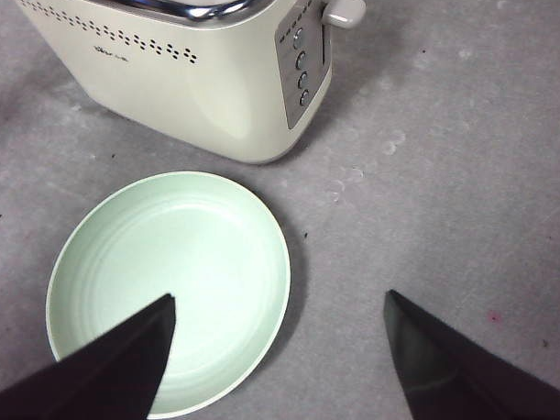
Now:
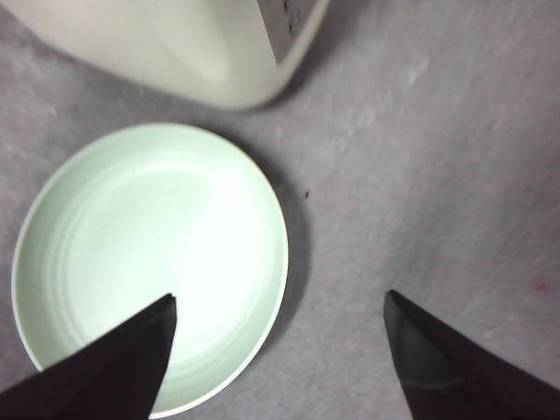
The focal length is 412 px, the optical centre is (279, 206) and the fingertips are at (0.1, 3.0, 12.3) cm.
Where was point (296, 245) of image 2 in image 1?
[295, 277]
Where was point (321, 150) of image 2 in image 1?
[318, 200]
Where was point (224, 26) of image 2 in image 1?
[250, 93]
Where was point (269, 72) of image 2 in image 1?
[282, 135]
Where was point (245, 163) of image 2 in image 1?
[257, 205]
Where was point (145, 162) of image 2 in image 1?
[172, 202]
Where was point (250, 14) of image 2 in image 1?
[272, 86]
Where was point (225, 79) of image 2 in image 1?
[245, 137]
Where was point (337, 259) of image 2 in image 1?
[330, 290]
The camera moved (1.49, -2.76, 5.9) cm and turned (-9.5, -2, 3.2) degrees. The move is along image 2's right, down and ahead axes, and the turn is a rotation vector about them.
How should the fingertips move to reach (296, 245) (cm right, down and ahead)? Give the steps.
Match in image 1: (295, 277)
Lens distortion: small
Without the rotation = (295, 277) rotated by (9.5, 2, -3.2) degrees = (311, 207)
Disparity in y = 207 - 245 = -38 px
Pixels from centre = 207 - 206 = 1 px
Depth = (focal length · move down - pixels from centre · move ahead) / disparity = (412 · (-2.76) - 1 · 5.9) / (-38) = (-1137.12 - 5.9) / (-38) = -1143.02 / (-38) = 30.1 cm
Right of the camera = (x - centre x) · depth / focal length = (296 - 279) · 30.1 / 412 = 1.2 cm
Down from the camera = (y - centre y) · depth / focal length = (245 - 206) · 30.1 / 412 = 2.8 cm
From the fingertips = (right, down, depth) - fingertips = (1.2, 2.8, 30.1) - (0.1, 3.0, 12.3) = (1.1, -0.2, 17.8) cm
Would closing now pinch that exact spot? no
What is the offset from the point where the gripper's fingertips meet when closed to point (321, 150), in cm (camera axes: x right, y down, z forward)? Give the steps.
Match in image 1: (318, 200)
Lens distortion: small
Without the rotation = (318, 200) rotated by (9.5, 2, -3.2) degrees = (331, 128)
Disparity in y = 128 - 150 = -22 px
Pixels from centre = 128 - 206 = -78 px
Depth = (focal length · move down - pixels from centre · move ahead) / disparity = (412 · (-2.76) - (-78) · 5.9) / (-22) = (-1137.12 - (-460.2)) / (-22) = -676.92 / (-22) = 30.8 cm
Right of the camera = (x - centre x) · depth / focal length = (321 - 279) · 30.8 / 412 = 3.1 cm
Down from the camera = (y - centre y) · depth / focal length = (150 - 206) · 30.8 / 412 = -4.2 cm
From the fingertips = (right, down, depth) - fingertips = (3.1, -4.2, 30.8) - (0.1, 3.0, 12.3) = (3.0, -7.2, 18.5) cm
Would closing now pinch that exact spot? no
